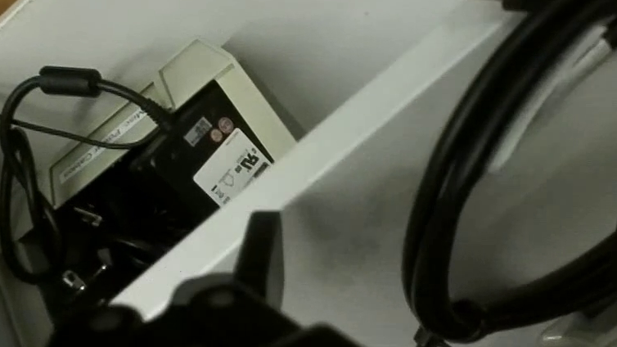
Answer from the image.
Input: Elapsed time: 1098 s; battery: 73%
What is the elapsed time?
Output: 1098 seconds
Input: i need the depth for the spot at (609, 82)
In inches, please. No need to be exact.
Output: Somewhere near 7 inches.
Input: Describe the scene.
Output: A pale container is split by a diagonal white divider. On the left, a light-colored box holds a black device with a white label and some dark cables, while a thick black cable is coiled on the right. Dark, blurry gripper parts show at the bottom edge.
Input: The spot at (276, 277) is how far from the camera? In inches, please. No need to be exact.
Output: It's roughly 5 inches from the lens.
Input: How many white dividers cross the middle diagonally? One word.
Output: One
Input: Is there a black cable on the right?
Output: Yes, a thick black cable is looped on the right side.
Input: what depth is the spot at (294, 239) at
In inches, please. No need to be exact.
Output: About 7 inches.
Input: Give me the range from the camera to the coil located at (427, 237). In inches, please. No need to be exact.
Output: Maybe 6 inches.
